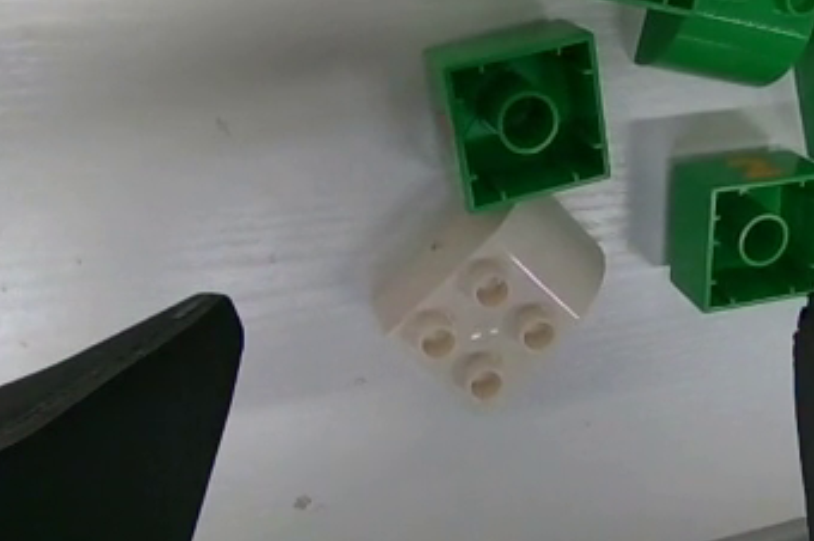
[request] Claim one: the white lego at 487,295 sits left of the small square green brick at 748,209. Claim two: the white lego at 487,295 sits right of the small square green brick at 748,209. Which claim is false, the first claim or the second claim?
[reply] the second claim
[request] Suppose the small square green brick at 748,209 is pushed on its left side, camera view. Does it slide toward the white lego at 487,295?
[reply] no
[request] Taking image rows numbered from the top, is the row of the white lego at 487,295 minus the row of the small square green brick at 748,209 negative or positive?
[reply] positive
